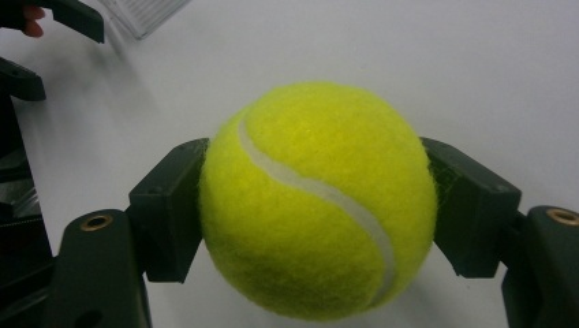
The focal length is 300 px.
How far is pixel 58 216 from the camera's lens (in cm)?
22.3

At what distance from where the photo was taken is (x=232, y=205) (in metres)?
0.07

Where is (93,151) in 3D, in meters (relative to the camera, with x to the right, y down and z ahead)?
(-0.159, -0.010, 0.240)

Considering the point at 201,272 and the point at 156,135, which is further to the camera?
the point at 156,135

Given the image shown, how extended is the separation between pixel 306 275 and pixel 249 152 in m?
0.03

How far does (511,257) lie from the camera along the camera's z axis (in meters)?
0.07

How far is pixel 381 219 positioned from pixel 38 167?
299mm

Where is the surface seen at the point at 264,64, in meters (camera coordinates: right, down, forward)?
(-0.018, -0.074, 0.222)

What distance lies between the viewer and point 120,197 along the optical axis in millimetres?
212

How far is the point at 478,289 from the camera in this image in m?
0.13

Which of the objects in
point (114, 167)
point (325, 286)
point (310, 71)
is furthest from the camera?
point (114, 167)

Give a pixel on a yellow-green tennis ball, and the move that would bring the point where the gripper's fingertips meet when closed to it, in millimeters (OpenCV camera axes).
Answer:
(317, 201), offset (-3, 2, -47)

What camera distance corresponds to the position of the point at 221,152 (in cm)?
7.7

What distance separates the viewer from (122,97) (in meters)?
0.26

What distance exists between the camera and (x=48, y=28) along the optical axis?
1.139 ft

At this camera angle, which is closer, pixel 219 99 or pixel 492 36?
pixel 492 36

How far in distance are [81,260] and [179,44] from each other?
0.25m

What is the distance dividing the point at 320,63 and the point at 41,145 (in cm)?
25.5
